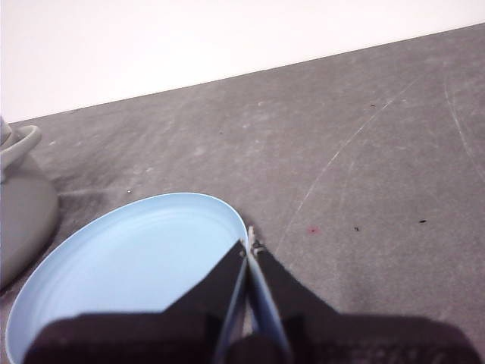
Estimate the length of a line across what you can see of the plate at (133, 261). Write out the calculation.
True size: about 19.8 cm
Opposite edges: (12, 307), (241, 221)
Size in pixels = sqrt((241 - 12)^2 + (307 - 221)^2) = 245 px
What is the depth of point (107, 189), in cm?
45.8
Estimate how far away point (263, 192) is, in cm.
37.2
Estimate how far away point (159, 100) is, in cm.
74.6
